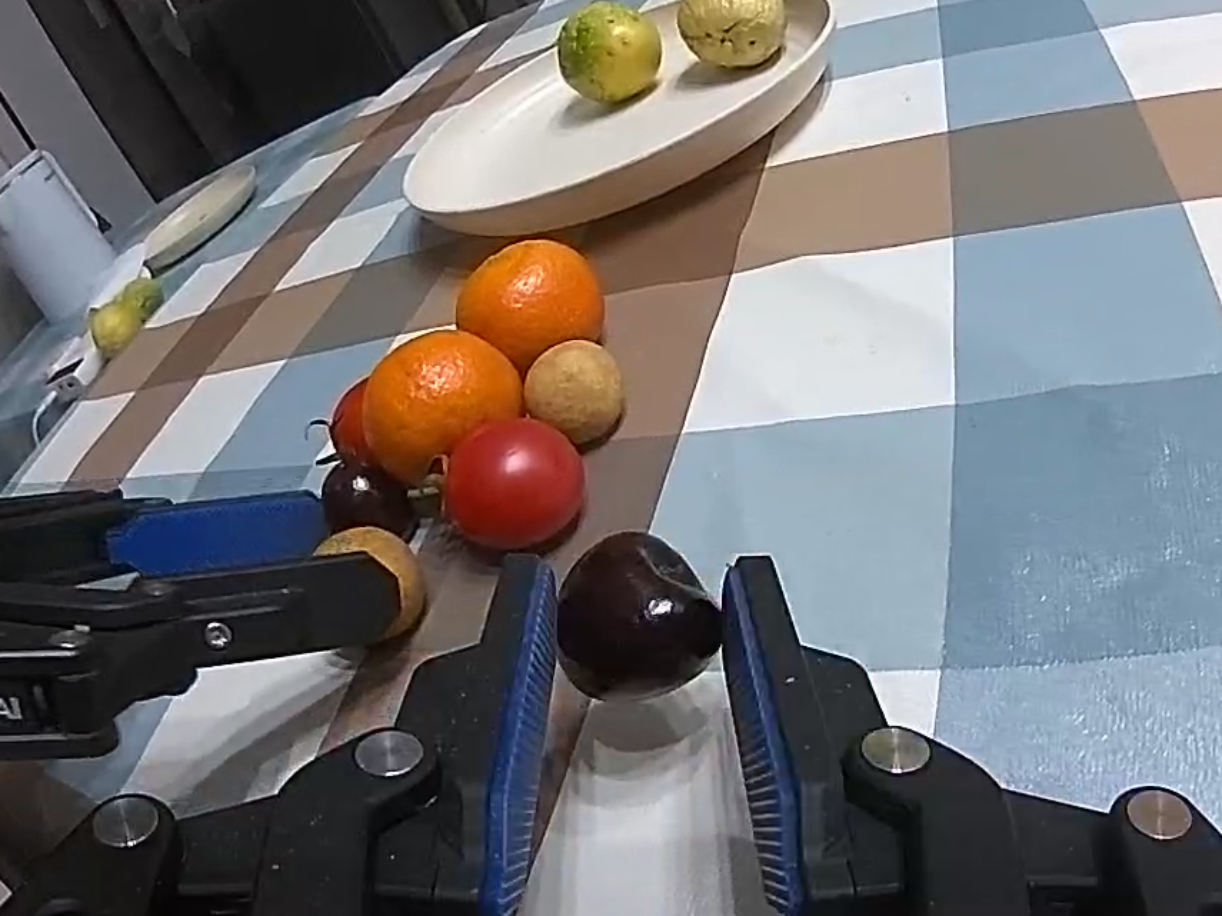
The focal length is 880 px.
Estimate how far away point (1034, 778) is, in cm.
11.8
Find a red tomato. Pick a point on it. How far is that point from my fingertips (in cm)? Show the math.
Where the fingertips would meet: pixel (642, 615), depth ≈ 12.9 cm
Red tomato: pixel (518, 478), depth ≈ 19.3 cm
Forward = object depth − fingertip depth = 19.3 − 12.9 = 6.4 cm
Right of the fingertips ≈ -2.7 cm
Down from the fingertips ≈ -1.3 cm
Straight-line distance = √(forward² + right² + down²) = √(6.4² + (-2.7)² + (-1.3)²) = 7.1 cm
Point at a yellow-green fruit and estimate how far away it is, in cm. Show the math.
Position in the image: (612, 52)
Edge pixels: (558, 53), (661, 53)
Span in the image = 661 − 558 = 103 px
Actual span ≈ 4.7 cm
Depth = focal length × actual span ÷ span in the image = 880 × 4.7 ÷ 103 = 40.2 cm
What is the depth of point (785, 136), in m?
0.320
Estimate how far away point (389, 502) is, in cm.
22.1
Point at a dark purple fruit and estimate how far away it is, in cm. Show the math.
Position in the image: (636, 625)
Edge pixels: (583, 553), (674, 688)
Span in the image = √((674 − 583)² + (688 − 553)²) = 163 px
Actual span ≈ 2.4 cm
Depth = focal length × actual span ÷ span in the image = 880 × 2.4 ÷ 163 = 13.0 cm
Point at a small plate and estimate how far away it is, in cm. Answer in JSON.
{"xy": [525, 160], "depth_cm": 40.4}
